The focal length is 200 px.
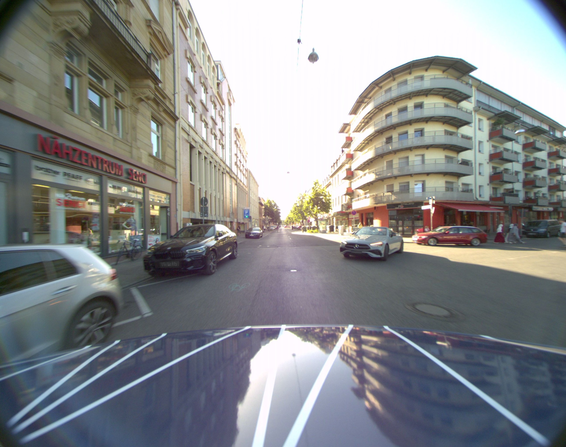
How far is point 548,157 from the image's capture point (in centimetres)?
3413

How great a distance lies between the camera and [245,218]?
37292 millimetres

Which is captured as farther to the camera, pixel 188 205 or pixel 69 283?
pixel 188 205

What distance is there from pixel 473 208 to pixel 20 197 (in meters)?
30.4

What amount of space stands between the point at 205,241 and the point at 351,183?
106 feet

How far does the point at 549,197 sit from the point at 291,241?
165 ft

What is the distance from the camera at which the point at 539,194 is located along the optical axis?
32536mm

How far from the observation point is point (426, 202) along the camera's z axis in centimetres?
2140

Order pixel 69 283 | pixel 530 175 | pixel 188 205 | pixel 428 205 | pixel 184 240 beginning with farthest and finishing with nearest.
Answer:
pixel 530 175
pixel 428 205
pixel 188 205
pixel 184 240
pixel 69 283

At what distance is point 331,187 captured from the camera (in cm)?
4792

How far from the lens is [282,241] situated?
19.7m

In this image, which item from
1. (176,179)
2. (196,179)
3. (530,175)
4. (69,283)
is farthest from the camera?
(530,175)

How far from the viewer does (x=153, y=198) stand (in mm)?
10924

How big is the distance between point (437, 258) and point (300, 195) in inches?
2268

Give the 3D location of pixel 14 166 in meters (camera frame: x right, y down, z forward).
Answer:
(-7.03, -1.55, 5.19)

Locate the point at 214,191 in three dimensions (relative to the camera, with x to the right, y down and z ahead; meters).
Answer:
(-7.05, -3.45, 20.12)

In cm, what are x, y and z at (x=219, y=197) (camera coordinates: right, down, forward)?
(-703, -303, 2147)

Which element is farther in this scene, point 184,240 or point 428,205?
point 428,205

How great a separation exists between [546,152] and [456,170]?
31.0 metres

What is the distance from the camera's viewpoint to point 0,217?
5.07 meters

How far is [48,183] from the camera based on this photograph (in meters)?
6.04

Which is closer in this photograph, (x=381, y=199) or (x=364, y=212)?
(x=381, y=199)

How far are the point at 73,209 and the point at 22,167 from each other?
5.53 feet
